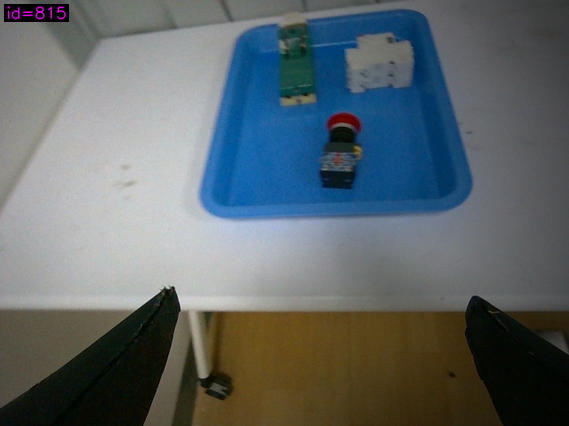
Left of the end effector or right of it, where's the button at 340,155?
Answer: right
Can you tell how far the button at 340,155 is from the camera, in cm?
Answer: 36.1
